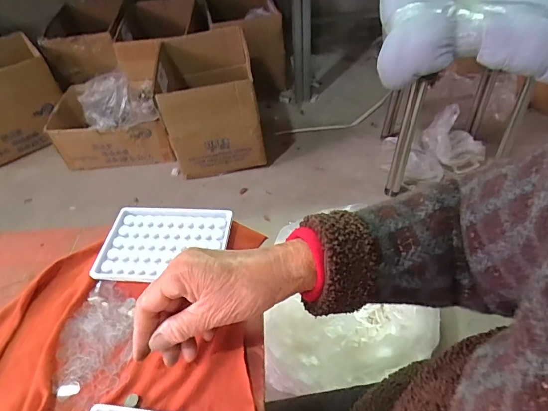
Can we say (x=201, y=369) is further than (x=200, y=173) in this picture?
No

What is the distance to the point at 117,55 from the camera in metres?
1.428

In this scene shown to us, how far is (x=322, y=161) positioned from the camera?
4.262 ft

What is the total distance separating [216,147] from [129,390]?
3.176 feet

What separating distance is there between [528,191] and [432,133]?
3.552ft

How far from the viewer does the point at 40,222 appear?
126.3cm

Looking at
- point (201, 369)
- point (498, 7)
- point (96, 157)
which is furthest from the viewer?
point (96, 157)

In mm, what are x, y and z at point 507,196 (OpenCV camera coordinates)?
(160, -6, 266)

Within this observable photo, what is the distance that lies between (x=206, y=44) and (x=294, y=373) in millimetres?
1137

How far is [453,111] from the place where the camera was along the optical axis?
1.193 m

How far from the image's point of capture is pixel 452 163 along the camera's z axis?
1214mm

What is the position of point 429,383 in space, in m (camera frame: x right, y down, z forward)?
(0.133, 0.152, 0.334)

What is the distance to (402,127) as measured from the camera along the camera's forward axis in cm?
103.9

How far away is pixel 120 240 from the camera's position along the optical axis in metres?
0.422

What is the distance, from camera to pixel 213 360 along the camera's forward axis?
330mm

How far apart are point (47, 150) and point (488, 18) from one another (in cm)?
149.6

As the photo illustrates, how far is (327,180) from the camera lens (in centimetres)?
122.1

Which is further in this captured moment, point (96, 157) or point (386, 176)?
point (96, 157)

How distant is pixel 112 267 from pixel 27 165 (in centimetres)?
131.4

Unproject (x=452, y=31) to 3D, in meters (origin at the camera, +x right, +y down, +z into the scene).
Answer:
(0.386, -0.376, 0.842)

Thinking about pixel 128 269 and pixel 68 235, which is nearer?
pixel 128 269

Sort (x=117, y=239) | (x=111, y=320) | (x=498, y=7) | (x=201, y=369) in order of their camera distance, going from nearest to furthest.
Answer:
1. (x=201, y=369)
2. (x=111, y=320)
3. (x=117, y=239)
4. (x=498, y=7)

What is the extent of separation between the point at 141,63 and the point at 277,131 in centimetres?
54.8
